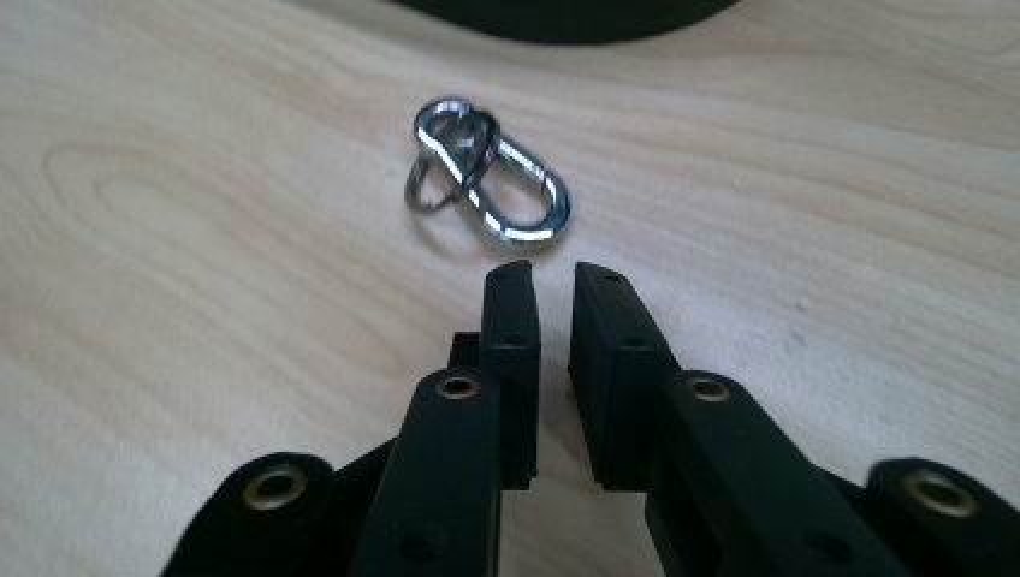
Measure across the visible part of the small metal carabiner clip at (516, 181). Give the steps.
Actual size: about 4.0 cm
Edge pixels: (422, 149), (568, 200)
Size in pixels = sqrt((568 - 422)^2 + (200 - 149)^2) = 155 px
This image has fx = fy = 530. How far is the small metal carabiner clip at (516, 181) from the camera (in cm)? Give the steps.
Depth = focal length * actual size / size in pixels = 530 * 4.0 / 155 = 13.7 cm
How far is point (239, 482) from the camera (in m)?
0.06
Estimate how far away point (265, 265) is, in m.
0.13
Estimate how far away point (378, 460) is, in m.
0.07
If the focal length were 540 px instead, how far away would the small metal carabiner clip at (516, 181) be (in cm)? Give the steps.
Depth = focal length * actual size / size in pixels = 540 * 4.0 / 155 = 13.9 cm
